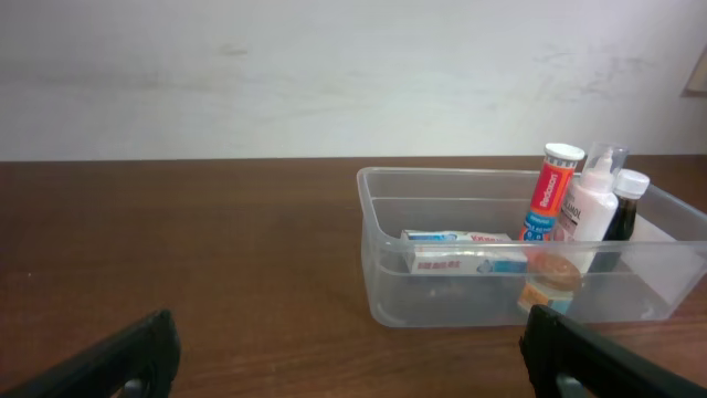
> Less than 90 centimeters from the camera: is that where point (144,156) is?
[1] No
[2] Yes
2
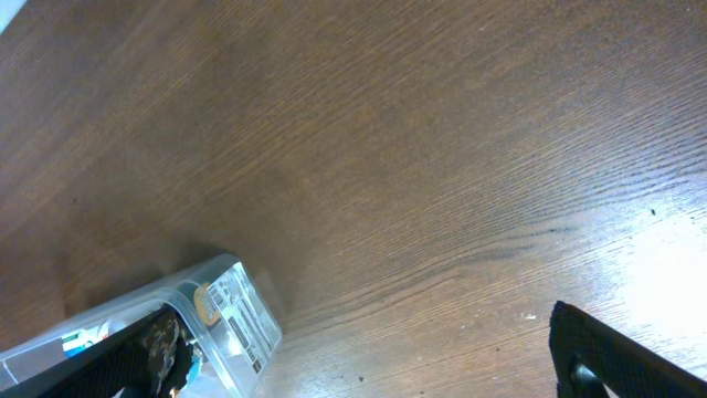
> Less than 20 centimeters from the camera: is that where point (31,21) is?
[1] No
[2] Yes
1
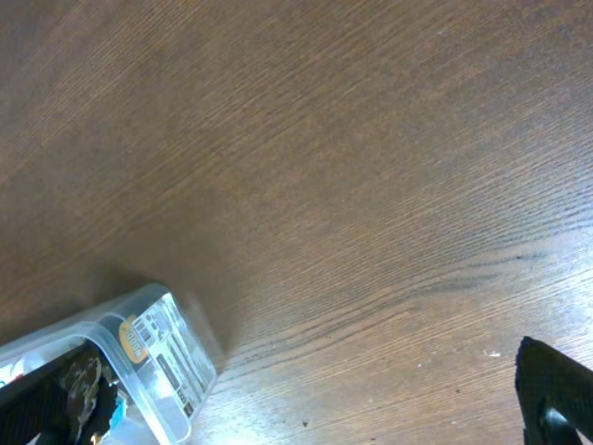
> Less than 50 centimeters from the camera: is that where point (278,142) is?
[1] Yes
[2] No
1
